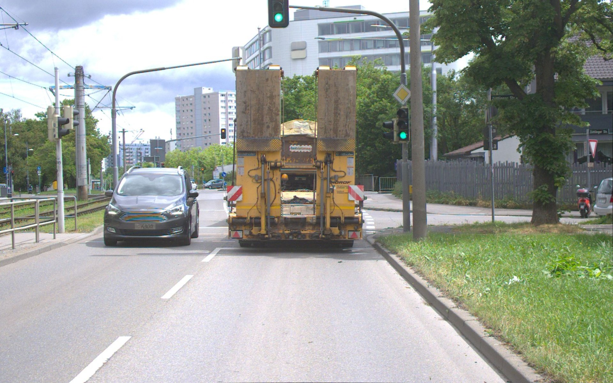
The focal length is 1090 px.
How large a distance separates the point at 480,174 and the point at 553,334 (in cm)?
4014

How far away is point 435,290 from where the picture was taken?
527 inches

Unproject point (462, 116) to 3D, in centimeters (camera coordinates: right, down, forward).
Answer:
(1085, -485, 7523)

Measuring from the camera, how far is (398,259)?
1875 centimetres

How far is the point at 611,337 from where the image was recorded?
329 inches

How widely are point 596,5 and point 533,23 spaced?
2950 millimetres

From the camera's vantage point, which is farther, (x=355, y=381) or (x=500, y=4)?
(x=500, y=4)

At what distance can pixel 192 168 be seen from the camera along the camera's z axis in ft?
83.7

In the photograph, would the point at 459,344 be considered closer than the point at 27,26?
Yes

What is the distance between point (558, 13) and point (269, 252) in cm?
837

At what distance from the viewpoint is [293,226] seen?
20352 millimetres

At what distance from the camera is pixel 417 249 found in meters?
18.8

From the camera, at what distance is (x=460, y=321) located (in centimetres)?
1095

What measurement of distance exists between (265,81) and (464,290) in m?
8.41

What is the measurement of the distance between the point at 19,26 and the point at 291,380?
82.0 feet

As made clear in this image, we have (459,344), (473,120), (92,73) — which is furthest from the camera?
(473,120)

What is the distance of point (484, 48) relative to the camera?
24.5 metres

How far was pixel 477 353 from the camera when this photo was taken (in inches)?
371

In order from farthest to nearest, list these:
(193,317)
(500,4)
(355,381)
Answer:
(500,4) > (193,317) > (355,381)

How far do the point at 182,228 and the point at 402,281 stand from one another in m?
8.31

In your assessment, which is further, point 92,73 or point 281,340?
point 92,73

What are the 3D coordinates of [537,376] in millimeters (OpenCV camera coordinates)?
(1657, 1335, 7770)

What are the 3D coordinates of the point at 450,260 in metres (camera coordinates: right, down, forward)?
(2.15, 1.07, 16.08)
